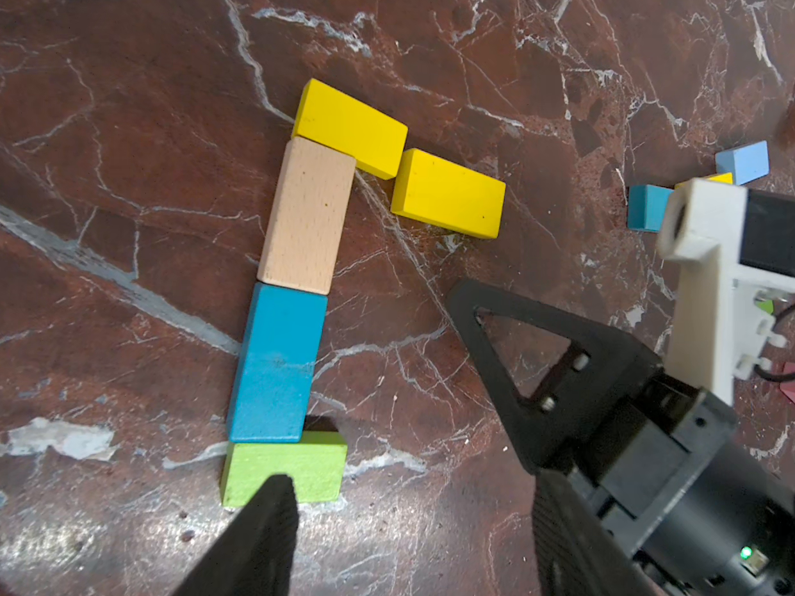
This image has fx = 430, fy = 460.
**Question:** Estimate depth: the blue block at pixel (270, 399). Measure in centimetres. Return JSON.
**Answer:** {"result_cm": 17.9}

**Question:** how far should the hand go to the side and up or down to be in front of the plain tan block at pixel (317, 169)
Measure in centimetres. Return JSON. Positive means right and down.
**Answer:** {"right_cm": -4.2, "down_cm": -3.3}

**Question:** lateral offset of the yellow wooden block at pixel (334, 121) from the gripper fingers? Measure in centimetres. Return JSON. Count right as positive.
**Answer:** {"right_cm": -3.6}

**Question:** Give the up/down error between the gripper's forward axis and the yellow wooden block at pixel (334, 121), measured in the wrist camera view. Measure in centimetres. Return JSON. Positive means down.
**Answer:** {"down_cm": -5.0}

